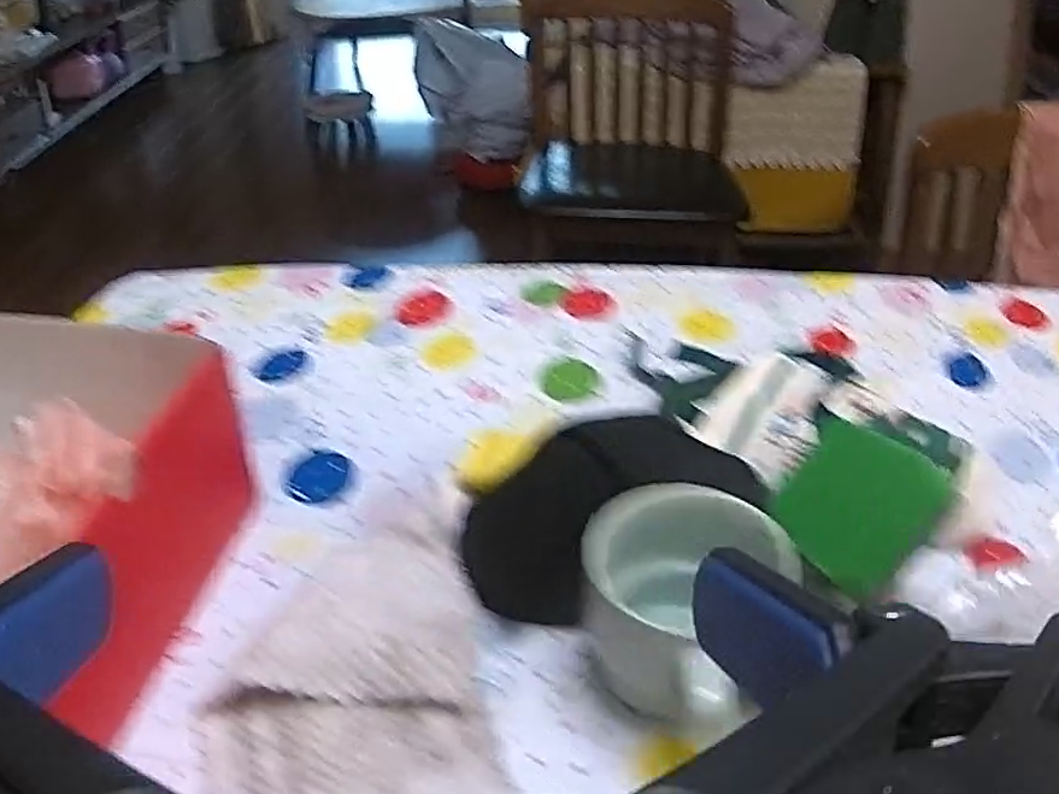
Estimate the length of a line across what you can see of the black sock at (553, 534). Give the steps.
True size ≈ 12.8 cm
Opposite edges: (471, 587), (702, 442)
Apparent size = √((702 − 471)² + (587 − 442)²) = 273 px
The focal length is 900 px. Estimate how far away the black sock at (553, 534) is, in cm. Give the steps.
Distance from the camera = focal length × true size / apparent size = 900 × 12.8 / 273 = 42.2 cm
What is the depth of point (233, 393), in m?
0.461
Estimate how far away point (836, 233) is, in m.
1.945
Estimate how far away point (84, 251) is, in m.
2.628
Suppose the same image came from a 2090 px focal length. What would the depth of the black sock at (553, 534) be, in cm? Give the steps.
Distance from the camera = focal length × true size / apparent size = 2090 × 12.8 / 273 = 98.0 cm
